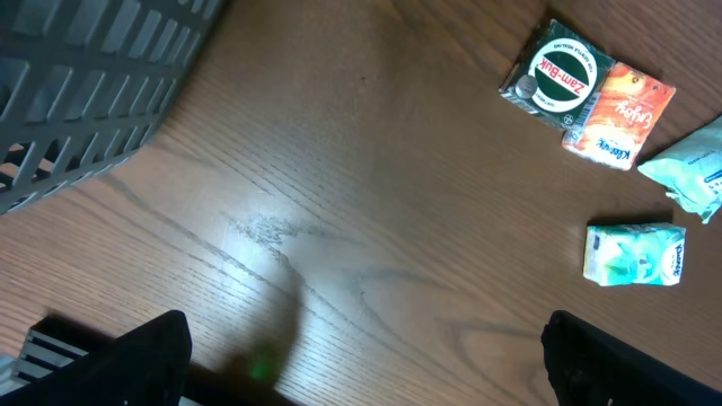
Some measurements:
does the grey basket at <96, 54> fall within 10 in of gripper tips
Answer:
yes
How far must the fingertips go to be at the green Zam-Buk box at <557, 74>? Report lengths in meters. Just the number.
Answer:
0.281
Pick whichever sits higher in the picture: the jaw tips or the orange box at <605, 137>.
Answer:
the orange box at <605, 137>
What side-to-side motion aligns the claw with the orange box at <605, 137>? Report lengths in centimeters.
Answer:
right 19.6
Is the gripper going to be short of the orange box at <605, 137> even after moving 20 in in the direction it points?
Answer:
no
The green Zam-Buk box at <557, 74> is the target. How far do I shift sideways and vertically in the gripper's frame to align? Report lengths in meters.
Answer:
right 0.154 and up 0.037
